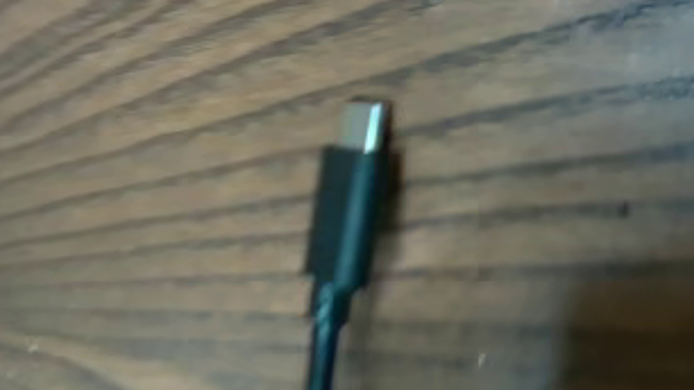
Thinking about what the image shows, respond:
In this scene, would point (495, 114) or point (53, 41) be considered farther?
point (53, 41)

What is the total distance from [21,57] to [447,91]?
10.5 cm

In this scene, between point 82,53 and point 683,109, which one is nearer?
point 683,109

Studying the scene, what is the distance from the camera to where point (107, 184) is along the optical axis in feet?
0.51

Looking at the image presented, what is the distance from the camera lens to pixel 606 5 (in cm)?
8.9

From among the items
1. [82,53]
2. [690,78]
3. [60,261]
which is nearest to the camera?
[690,78]

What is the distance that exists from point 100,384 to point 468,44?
0.13m

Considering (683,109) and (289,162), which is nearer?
(683,109)

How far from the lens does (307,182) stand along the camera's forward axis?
0.402ft

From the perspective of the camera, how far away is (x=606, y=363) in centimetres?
9.9

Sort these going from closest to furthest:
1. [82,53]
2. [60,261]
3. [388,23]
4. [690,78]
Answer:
[690,78]
[388,23]
[82,53]
[60,261]

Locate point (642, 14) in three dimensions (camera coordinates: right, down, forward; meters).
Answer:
(0.034, -0.021, 0.087)

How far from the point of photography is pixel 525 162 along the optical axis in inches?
3.91

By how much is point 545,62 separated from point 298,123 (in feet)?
0.14

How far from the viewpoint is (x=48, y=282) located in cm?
18.0

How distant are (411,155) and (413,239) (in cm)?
1.3

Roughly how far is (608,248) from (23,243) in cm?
14.5

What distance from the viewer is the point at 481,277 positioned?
4.24 inches

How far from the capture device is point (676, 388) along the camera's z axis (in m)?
0.09

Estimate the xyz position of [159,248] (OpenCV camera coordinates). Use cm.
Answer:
(-3.9, 1.1, 15.0)

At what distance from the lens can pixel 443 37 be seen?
102 mm

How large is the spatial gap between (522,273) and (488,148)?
18 mm

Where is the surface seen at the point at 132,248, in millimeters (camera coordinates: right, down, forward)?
(-46, 12, 156)
